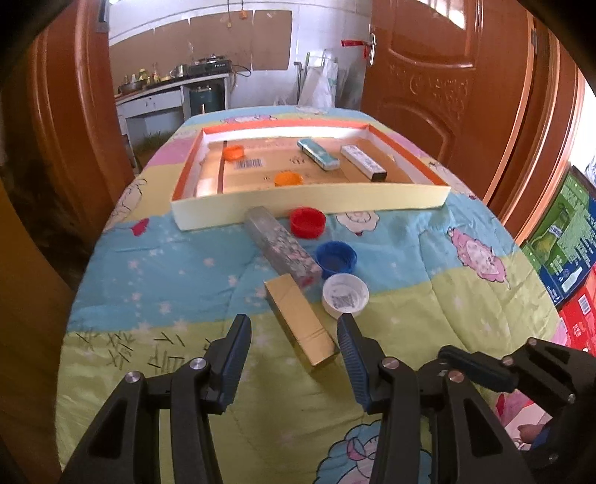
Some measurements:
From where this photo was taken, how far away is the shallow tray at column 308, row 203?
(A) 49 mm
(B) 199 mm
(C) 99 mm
(B)
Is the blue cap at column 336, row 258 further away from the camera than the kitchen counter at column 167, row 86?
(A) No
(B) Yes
(A)
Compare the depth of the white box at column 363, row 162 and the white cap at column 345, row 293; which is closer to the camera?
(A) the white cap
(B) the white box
(A)
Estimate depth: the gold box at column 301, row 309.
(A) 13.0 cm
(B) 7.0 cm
(A)
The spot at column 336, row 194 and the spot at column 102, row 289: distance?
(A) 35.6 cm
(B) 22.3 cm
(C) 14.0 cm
(B)
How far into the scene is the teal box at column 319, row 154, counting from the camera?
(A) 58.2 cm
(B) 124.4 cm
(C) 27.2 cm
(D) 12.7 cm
(C)
